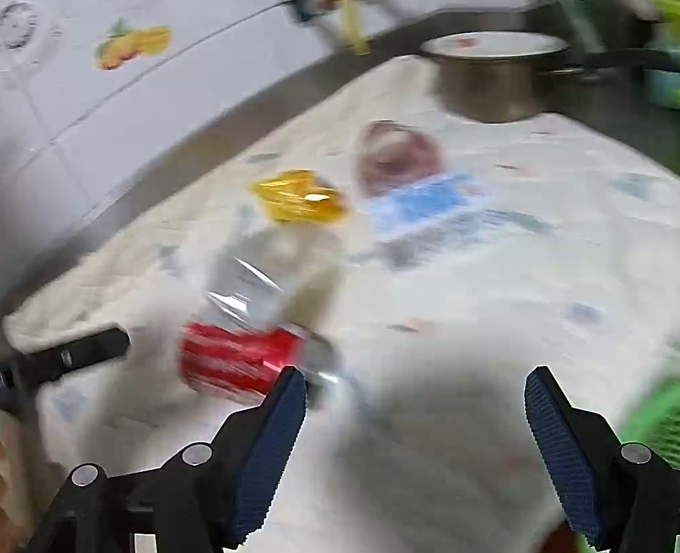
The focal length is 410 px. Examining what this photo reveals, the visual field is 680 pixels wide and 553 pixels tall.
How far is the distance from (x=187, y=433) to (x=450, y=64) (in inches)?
19.44

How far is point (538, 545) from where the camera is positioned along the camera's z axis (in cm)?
18.5

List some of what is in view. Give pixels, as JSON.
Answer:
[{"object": "crumpled clear bottle", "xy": [260, 283]}]

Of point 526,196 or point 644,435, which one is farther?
point 526,196

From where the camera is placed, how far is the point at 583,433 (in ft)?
0.24

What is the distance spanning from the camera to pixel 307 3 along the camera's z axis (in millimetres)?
477

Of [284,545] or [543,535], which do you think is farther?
[284,545]

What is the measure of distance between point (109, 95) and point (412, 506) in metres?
0.53

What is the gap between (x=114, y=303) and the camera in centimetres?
48.8

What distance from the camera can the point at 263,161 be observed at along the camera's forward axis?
0.55 m

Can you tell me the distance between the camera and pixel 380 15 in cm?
57.0

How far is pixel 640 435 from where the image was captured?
0.24 meters

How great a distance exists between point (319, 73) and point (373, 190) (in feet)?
0.87

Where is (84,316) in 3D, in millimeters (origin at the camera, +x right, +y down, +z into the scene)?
(-345, 52, 473)

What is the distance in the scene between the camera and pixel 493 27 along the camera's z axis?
54.7 cm

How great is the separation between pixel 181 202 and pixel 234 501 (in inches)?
19.68

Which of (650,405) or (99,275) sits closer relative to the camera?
(650,405)

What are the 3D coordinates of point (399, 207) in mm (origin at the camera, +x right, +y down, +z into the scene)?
(51, -59, 349)
